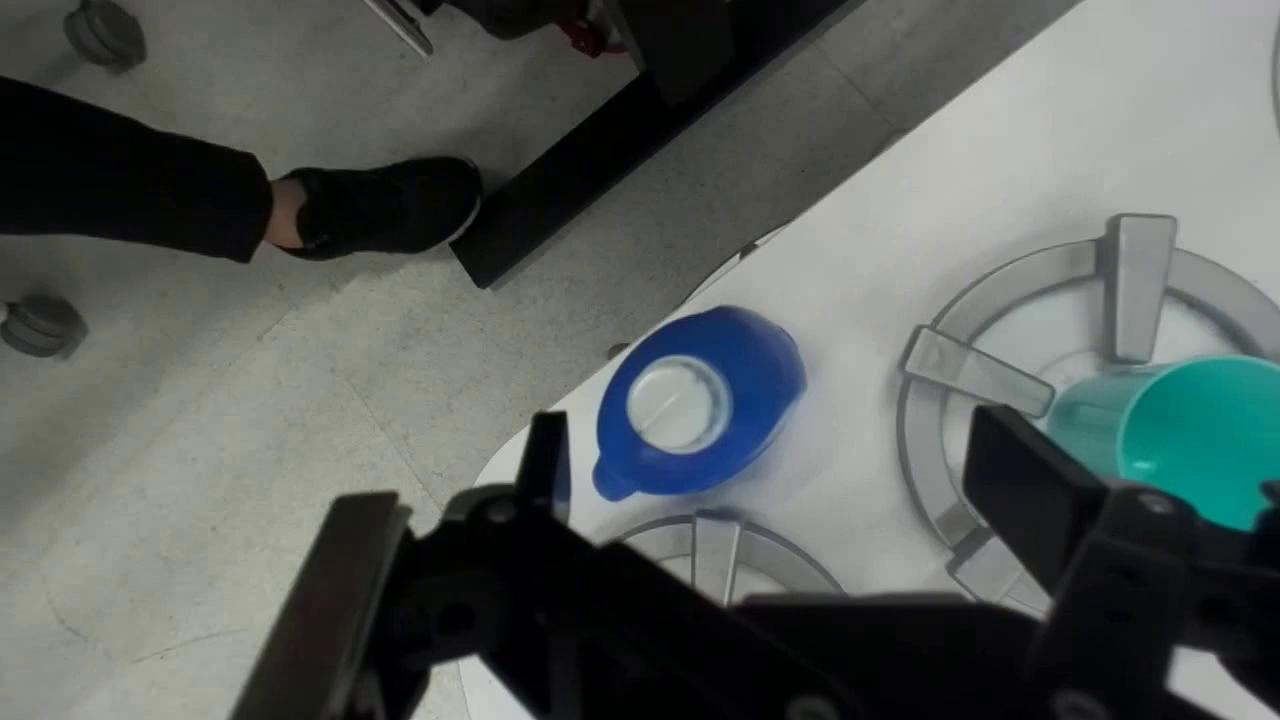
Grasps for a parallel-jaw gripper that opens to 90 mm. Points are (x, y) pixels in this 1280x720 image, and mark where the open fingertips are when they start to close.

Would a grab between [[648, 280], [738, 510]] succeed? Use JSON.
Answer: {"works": true}

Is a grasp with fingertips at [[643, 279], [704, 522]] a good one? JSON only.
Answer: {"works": true}

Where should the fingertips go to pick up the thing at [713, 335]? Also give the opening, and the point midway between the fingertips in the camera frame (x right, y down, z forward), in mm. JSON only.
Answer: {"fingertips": [[629, 504], [726, 300]], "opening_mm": 61, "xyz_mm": [10, 11, 197]}

